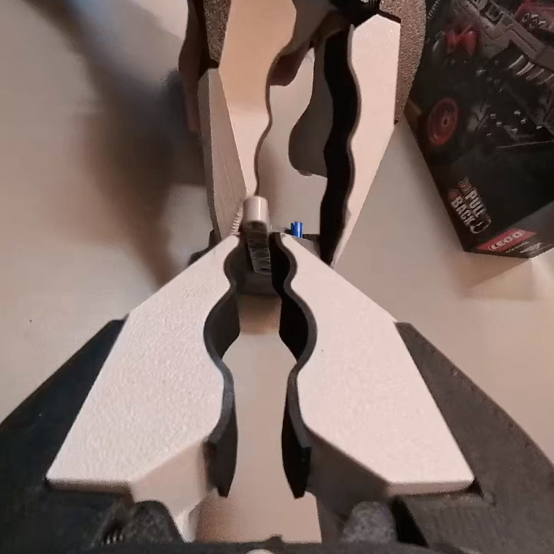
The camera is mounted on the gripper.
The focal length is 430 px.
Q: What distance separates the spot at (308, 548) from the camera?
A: ~0.05 metres
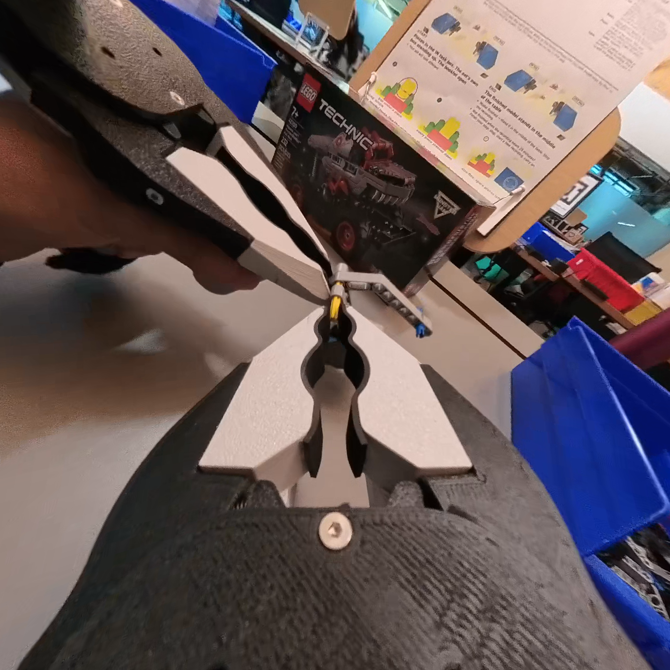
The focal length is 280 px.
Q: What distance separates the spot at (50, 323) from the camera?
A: ~0.15 metres
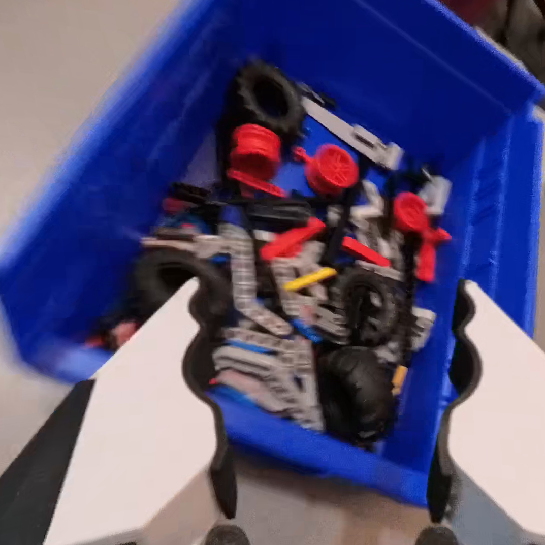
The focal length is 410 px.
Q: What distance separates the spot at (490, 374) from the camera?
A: ~0.08 metres
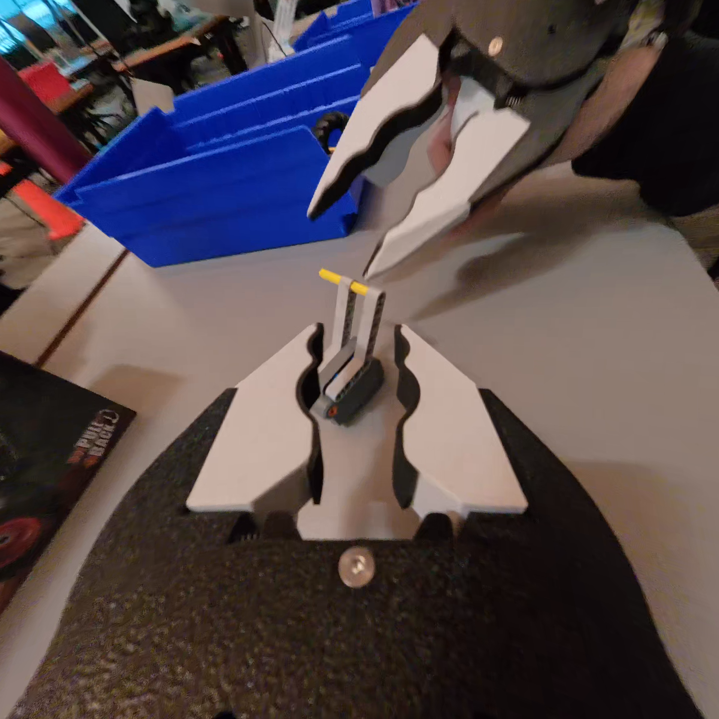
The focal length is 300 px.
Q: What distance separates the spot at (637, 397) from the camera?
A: ~0.16 metres
